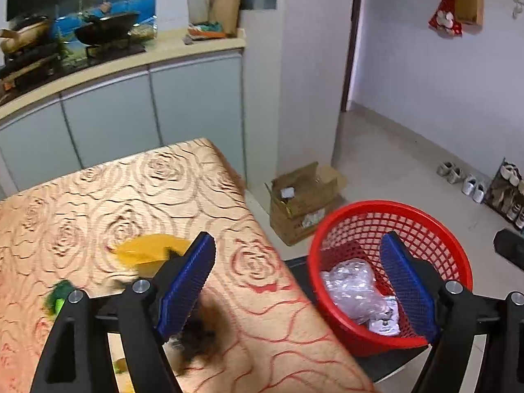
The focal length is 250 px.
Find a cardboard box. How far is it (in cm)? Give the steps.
Position in the image: (317, 186)
Edge pixels: (273, 228), (330, 166)
Size in the image = sqrt((330 - 273)^2 + (228 - 166)^2) = 84 px
Real size ≈ 38.1 cm
Depth = focal length * real size / size in the image = 250 * 38.1 / 84 = 113.4 cm
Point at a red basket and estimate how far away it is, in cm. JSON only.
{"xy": [351, 232], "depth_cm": 34.5}
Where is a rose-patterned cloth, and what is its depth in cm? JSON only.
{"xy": [278, 371], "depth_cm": 15.4}
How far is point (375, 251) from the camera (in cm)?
37.4
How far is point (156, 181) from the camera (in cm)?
32.8
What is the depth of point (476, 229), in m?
1.17
